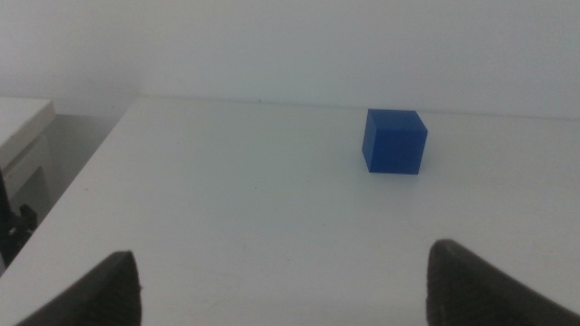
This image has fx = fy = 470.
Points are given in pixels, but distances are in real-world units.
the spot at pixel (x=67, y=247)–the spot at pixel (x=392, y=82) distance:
43 cm
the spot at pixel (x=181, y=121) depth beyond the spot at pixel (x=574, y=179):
9 cm
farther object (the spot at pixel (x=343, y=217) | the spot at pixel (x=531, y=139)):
the spot at pixel (x=531, y=139)
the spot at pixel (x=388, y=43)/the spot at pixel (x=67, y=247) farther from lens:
the spot at pixel (x=388, y=43)
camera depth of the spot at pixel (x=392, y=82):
62 cm
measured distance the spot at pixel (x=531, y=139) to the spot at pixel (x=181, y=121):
43 cm
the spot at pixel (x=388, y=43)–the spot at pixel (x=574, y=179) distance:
26 cm
